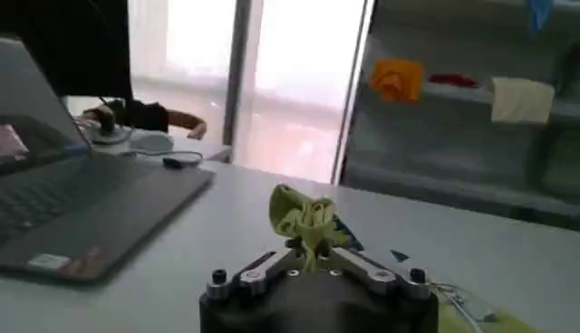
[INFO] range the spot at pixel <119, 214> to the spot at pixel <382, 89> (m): 1.01
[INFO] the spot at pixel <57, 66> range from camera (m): 0.74
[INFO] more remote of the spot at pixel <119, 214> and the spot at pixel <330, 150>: spot at pixel <330, 150>
